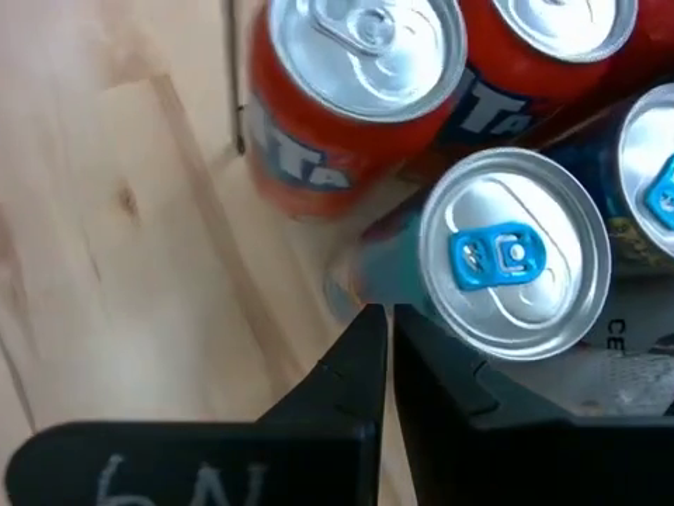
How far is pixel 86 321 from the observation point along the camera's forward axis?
251 millimetres

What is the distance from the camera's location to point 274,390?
265mm

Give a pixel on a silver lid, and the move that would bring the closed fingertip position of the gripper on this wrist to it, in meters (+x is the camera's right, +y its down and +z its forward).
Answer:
[353,85], offset (-0.010, -0.062, 0.010)

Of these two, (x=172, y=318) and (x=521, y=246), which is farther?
(x=172, y=318)

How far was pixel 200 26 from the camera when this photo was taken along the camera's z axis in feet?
0.934

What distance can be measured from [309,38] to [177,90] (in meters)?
0.187

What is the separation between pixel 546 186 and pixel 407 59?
1.96 inches

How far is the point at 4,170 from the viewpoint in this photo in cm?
25.3

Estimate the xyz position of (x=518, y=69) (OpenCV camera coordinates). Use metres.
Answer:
(0.056, -0.057, 0.138)

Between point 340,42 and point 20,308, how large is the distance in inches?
8.98

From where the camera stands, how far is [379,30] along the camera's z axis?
122mm

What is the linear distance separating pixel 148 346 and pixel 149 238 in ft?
0.199

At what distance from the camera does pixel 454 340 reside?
83mm

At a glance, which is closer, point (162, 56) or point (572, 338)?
point (572, 338)

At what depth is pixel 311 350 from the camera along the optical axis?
27.2cm

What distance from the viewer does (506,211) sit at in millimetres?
110

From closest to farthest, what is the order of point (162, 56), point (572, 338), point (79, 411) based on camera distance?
1. point (572, 338)
2. point (79, 411)
3. point (162, 56)

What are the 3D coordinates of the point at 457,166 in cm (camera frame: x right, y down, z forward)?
(2.9, -2.1, 10.8)
